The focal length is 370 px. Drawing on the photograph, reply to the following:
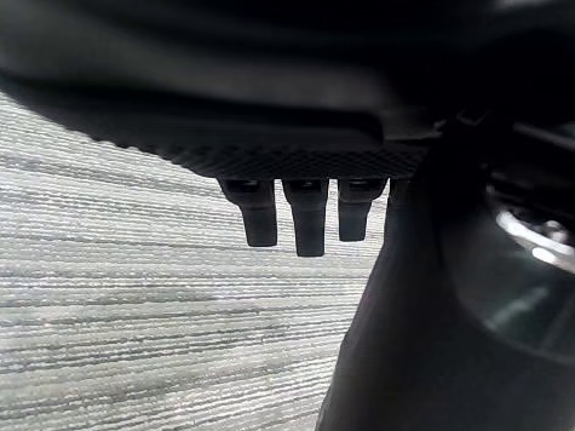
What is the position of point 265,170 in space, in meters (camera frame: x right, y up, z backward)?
(-0.005, 0.011, -0.088)

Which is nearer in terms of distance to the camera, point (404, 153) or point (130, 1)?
point (130, 1)

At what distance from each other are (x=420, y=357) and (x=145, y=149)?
0.214 feet

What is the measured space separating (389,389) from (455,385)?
1.4 centimetres

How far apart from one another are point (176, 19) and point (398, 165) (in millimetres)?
50

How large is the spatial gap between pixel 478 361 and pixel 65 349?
227 millimetres

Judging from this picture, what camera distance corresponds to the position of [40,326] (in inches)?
8.63

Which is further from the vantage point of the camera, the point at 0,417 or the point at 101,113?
the point at 0,417

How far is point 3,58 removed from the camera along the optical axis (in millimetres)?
60

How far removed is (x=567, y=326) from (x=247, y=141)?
0.06m

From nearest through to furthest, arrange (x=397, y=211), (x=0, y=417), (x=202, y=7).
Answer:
1. (x=202, y=7)
2. (x=397, y=211)
3. (x=0, y=417)

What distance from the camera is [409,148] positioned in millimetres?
71

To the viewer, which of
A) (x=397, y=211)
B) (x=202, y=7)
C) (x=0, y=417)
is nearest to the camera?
(x=202, y=7)

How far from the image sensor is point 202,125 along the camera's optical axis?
0.216 ft

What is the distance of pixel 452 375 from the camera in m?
0.06

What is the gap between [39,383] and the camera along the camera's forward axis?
0.21 meters

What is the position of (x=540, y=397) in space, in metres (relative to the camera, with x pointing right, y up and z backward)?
(0.040, -0.029, -0.054)

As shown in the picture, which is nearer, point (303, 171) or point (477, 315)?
point (477, 315)

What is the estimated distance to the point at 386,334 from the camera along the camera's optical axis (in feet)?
0.23

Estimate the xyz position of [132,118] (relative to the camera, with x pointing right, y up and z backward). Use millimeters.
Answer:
(-25, 16, -65)

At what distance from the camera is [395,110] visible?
0.189 ft

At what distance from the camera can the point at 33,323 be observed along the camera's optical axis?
218mm
